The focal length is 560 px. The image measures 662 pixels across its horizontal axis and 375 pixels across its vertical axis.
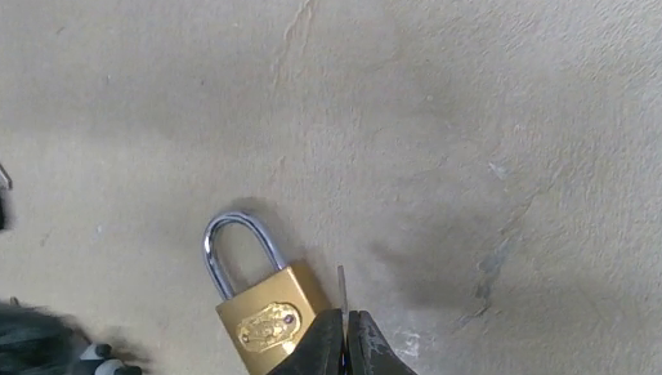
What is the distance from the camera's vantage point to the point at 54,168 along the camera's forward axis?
0.742ft

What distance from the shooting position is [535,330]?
6.09 inches

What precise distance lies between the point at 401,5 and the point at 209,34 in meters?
0.066

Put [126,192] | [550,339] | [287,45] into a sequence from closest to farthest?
[550,339] → [287,45] → [126,192]

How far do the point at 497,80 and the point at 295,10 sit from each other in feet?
0.217

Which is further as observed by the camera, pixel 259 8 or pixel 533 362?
pixel 259 8

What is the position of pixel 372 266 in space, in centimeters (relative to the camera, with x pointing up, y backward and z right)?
(-2.5, -17.4, 1.3)

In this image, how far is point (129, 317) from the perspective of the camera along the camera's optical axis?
0.218 m

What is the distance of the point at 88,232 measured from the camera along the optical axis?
0.729 ft

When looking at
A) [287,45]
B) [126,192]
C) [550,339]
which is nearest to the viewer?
[550,339]

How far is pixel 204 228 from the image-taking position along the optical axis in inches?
7.85

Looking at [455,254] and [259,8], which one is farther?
[259,8]

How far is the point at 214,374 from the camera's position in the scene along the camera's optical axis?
0.203 meters

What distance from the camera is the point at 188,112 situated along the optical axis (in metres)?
0.197

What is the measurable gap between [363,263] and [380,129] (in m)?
0.042

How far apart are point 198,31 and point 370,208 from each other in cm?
8.3

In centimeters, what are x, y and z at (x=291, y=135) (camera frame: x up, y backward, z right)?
(1.6, -18.2, -1.2)

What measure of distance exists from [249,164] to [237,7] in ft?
0.165

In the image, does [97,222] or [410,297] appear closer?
[410,297]

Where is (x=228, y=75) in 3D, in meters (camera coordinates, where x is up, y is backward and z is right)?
(0.037, -0.189, -0.034)

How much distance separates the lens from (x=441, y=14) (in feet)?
0.522

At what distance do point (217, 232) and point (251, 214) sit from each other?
17mm

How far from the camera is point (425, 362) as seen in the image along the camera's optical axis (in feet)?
0.555
